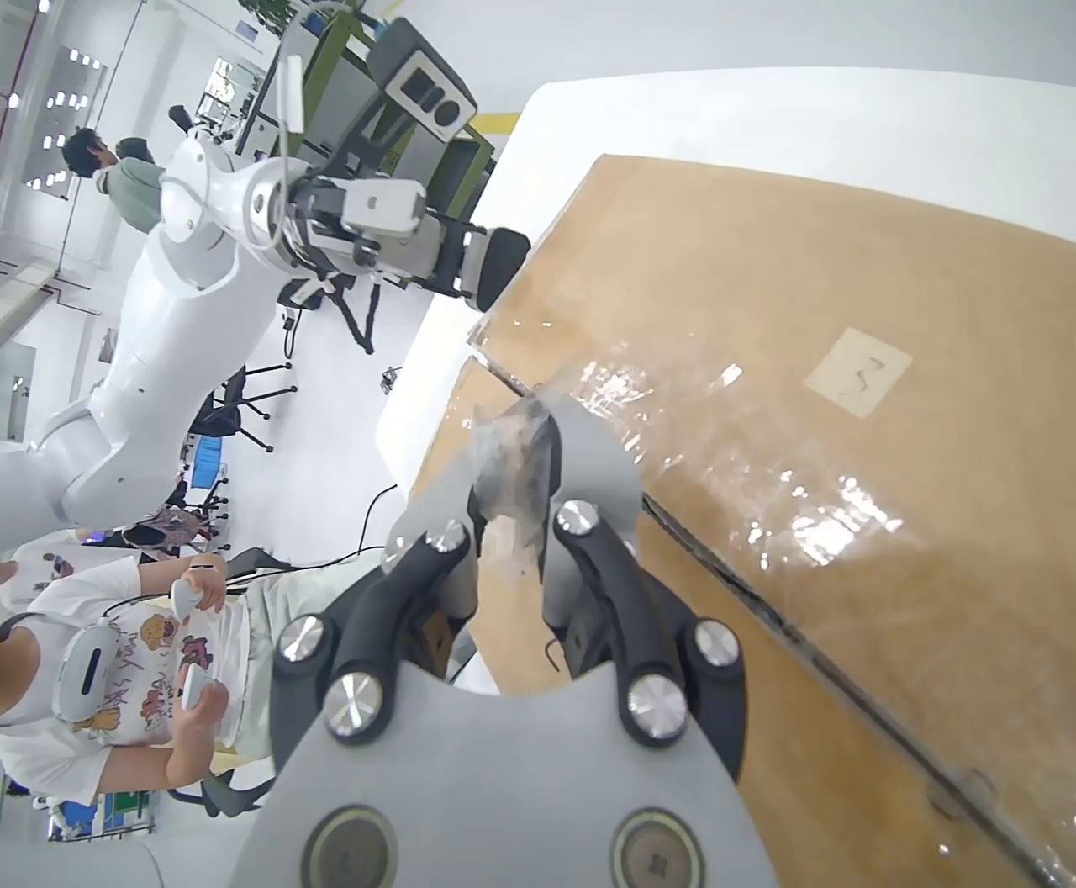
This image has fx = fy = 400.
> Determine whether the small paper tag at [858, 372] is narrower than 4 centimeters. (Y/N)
Y.
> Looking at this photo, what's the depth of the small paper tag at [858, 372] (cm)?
Around 11 centimeters.
